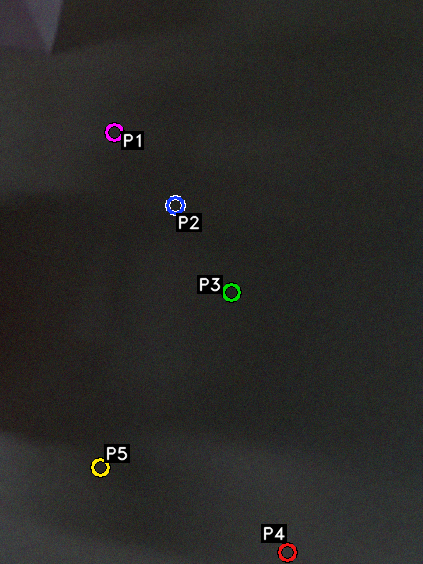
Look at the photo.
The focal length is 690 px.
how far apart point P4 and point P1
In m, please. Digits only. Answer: 0.125
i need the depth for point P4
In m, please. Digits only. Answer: 0.181
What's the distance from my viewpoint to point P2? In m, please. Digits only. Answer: 0.194
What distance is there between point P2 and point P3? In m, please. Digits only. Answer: 0.029
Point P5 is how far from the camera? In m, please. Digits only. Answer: 0.184
